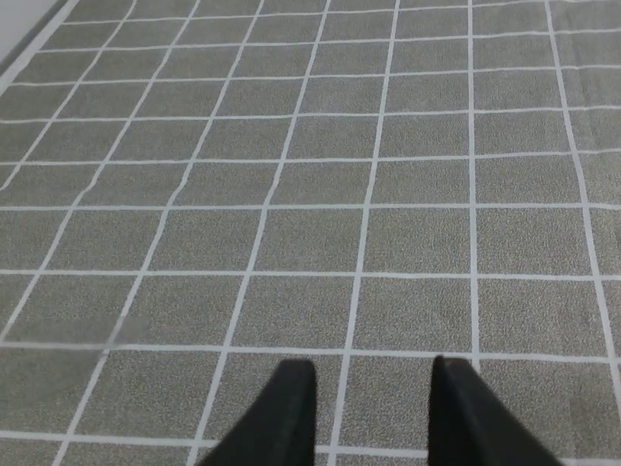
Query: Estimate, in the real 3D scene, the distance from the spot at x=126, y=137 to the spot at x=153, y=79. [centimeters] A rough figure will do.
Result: 6 cm
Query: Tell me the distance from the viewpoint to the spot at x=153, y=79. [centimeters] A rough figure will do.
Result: 44 cm
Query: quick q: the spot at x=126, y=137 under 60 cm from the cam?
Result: Yep
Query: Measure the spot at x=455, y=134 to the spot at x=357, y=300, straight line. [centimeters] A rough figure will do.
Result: 12 cm
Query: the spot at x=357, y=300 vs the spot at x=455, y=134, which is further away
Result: The spot at x=455, y=134
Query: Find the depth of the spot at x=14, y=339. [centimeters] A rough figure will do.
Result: 29 cm
